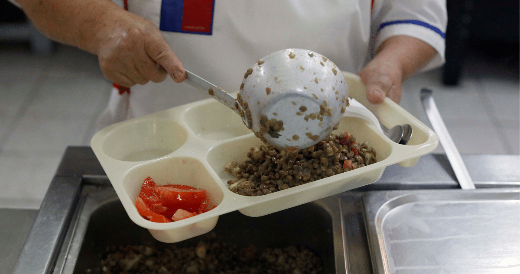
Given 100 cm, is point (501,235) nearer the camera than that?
yep
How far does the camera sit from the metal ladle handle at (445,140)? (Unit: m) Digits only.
0.680
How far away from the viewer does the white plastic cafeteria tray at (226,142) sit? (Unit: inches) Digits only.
24.9
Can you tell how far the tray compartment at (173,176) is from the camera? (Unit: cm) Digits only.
61.2
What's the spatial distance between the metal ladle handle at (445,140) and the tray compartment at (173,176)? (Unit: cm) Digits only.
35.0
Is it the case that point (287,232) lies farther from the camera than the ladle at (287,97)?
yep
